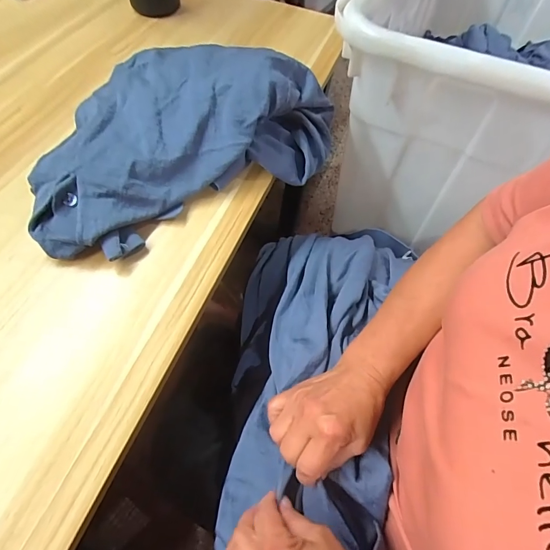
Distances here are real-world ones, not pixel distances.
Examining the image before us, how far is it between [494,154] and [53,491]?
2.071ft

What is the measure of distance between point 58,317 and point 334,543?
0.308 m

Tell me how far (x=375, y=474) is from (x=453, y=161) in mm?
469

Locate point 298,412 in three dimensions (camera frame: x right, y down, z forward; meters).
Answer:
(0.020, 0.118, 0.307)

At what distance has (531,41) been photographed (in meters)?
1.005

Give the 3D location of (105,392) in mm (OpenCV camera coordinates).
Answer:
(-139, 96, 291)

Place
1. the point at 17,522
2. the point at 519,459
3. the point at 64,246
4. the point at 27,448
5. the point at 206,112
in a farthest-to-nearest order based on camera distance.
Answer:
the point at 206,112 > the point at 64,246 > the point at 27,448 > the point at 17,522 > the point at 519,459

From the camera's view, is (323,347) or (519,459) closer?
(519,459)

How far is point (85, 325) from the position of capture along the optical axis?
33.5cm

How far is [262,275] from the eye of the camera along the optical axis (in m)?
0.472

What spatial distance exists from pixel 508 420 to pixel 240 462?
0.259 meters

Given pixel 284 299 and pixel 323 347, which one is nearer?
pixel 323 347

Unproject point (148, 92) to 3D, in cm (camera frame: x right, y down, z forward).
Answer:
(-14.2, -20.3, 39.7)

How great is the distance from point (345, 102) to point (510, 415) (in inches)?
66.74

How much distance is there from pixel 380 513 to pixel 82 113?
0.503 metres

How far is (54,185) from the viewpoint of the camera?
1.123 feet

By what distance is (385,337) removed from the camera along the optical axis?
1.057 ft

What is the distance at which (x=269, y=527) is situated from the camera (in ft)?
0.876

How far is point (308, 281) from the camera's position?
1.398 ft

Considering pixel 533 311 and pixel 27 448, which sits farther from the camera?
pixel 27 448

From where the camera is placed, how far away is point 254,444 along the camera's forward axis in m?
0.358

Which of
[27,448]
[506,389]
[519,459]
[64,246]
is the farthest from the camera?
[64,246]

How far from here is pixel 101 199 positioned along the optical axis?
35.3 centimetres
